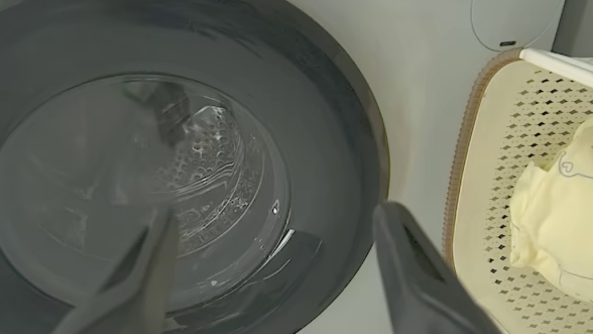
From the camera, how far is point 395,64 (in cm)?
48.9

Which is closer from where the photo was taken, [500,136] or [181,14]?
[181,14]

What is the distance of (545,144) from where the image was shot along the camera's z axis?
0.527m

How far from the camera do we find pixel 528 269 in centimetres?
55.4

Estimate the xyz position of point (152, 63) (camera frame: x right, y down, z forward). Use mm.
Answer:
(-118, -85, 405)

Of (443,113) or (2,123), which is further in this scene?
(443,113)

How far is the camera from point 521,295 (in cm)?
54.5

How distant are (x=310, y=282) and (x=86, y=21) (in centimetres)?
35.3

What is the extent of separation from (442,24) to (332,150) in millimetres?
160

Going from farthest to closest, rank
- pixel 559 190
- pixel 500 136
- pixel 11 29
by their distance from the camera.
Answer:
pixel 500 136 > pixel 559 190 > pixel 11 29

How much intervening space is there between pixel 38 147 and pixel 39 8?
0.161 metres

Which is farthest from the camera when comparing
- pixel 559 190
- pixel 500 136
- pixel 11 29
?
pixel 500 136

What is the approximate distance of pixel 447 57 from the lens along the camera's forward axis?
1.640 feet

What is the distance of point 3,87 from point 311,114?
0.818 feet

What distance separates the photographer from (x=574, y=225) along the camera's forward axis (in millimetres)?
438

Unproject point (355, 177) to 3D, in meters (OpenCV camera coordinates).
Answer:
(0.056, 0.010, 0.494)

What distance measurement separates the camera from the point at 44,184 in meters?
0.480

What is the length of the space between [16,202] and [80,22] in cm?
21.1

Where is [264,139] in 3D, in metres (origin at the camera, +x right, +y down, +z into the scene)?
(-0.034, -0.028, 0.518)

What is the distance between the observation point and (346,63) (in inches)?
16.75

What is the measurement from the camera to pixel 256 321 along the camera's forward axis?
22.83 inches

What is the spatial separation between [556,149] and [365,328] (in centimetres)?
32.8

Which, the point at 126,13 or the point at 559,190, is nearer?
the point at 126,13
